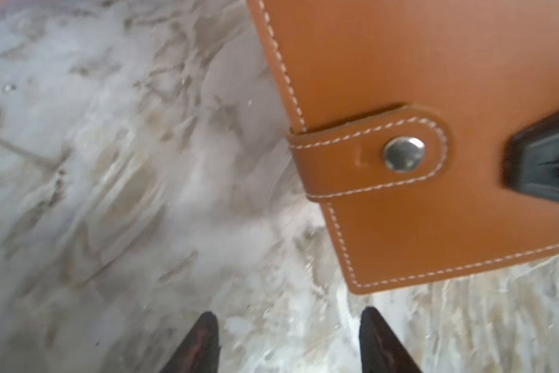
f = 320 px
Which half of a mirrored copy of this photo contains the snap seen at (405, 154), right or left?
left
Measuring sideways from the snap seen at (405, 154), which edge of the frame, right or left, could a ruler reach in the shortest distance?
right
